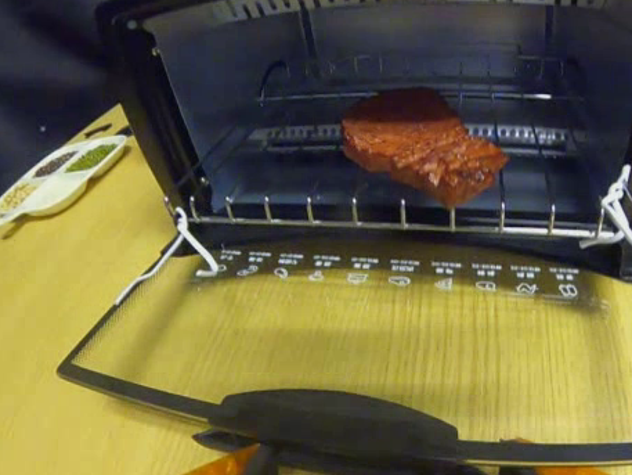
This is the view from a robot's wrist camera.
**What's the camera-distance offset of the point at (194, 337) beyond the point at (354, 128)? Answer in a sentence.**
That's about 4.5 cm.

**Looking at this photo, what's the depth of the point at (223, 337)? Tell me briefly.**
23.6 cm, roughly.

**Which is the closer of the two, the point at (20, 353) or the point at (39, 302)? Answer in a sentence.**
The point at (20, 353) is nearer the lens.

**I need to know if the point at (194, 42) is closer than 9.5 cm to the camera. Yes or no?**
No

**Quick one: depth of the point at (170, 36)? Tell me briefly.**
Maybe 20.0 cm.

